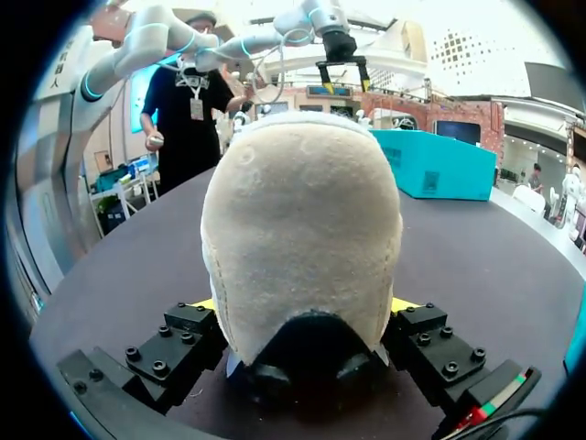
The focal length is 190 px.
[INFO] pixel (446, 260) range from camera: 172 millimetres
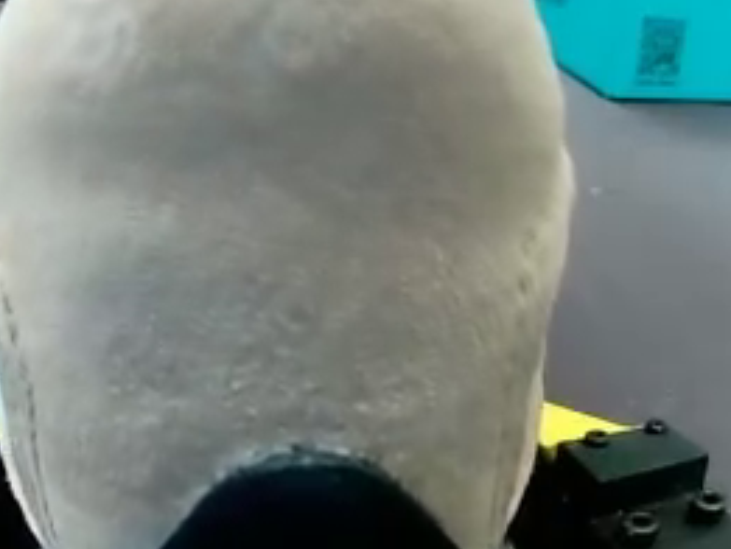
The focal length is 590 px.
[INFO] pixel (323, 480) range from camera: 52 millimetres
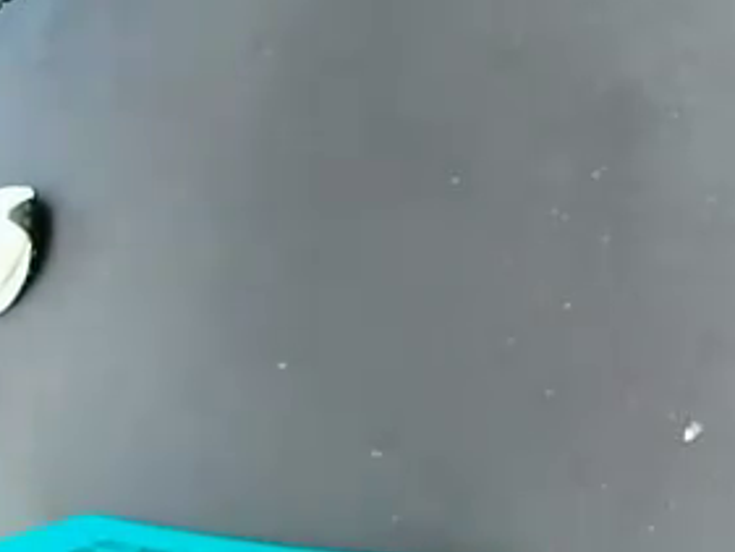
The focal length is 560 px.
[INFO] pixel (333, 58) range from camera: 381 millimetres
